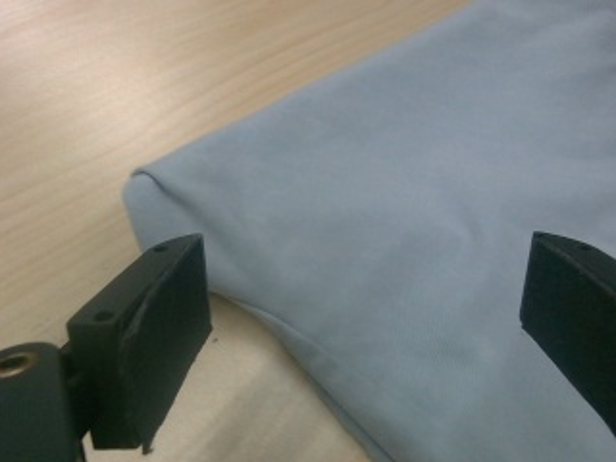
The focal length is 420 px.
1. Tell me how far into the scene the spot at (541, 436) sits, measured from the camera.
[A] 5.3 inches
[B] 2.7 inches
A
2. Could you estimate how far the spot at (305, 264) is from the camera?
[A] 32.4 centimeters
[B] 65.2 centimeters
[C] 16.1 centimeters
C
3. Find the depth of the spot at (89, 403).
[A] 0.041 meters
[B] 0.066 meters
B
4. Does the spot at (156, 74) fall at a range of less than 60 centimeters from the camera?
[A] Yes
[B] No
A
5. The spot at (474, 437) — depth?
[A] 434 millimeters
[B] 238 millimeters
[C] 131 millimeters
C
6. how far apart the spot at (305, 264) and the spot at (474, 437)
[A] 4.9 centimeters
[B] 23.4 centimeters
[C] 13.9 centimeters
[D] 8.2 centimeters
D
